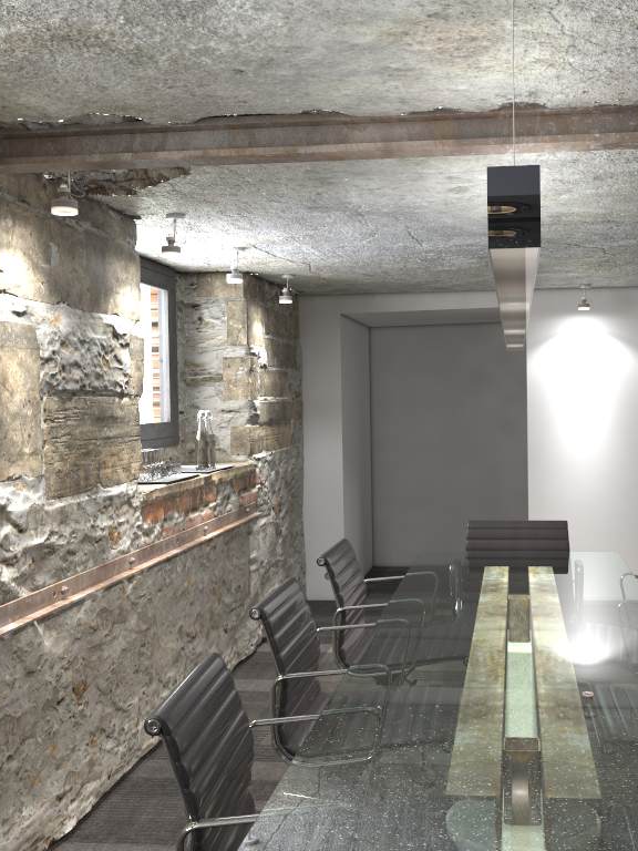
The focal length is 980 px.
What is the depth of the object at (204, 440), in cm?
493.1
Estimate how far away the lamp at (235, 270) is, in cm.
469.3
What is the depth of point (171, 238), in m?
3.79
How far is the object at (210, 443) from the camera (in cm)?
502.3
